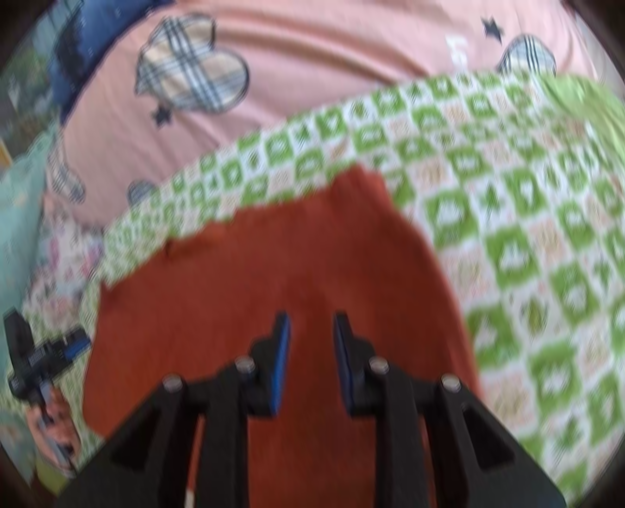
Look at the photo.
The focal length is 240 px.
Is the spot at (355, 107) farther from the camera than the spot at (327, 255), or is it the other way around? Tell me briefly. The spot at (355, 107) sits farther back.
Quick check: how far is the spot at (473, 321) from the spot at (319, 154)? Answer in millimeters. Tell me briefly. approx 249 mm
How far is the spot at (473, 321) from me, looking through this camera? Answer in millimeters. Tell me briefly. Estimated at 125 mm.
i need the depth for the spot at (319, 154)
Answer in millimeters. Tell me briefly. About 281 mm from the camera.
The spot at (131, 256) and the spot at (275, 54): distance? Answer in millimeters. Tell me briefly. They're about 450 mm apart.
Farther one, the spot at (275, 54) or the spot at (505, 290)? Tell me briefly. the spot at (275, 54)
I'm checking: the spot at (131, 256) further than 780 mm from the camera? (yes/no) No.
